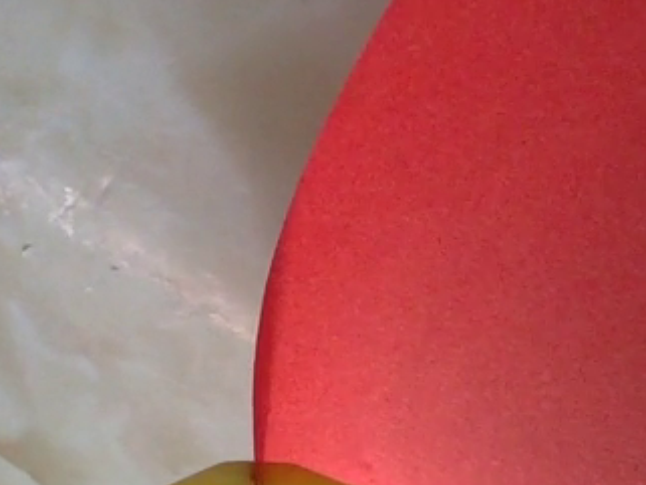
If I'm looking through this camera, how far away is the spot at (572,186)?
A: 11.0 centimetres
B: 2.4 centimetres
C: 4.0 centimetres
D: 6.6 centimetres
A
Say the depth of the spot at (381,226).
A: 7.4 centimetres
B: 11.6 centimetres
B
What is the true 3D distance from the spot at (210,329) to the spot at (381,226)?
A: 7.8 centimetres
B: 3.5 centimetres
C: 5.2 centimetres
B
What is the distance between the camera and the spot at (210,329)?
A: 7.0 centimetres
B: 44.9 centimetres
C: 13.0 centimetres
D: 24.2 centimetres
C
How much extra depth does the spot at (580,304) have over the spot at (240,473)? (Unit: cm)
2.8 centimetres
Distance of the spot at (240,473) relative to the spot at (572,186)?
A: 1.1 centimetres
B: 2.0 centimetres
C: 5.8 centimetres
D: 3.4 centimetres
C
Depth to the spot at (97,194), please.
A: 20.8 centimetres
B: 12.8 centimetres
B
